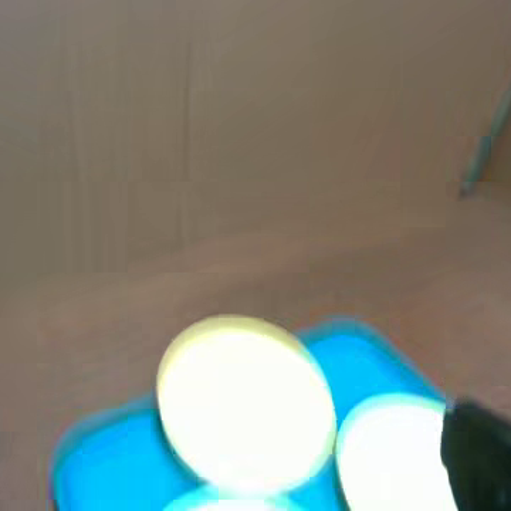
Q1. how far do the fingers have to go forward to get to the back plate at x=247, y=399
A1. 31.6 cm

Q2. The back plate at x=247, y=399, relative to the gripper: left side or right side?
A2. Right

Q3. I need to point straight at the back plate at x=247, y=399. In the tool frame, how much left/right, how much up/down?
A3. 3.0 cm right and 29.2 cm down

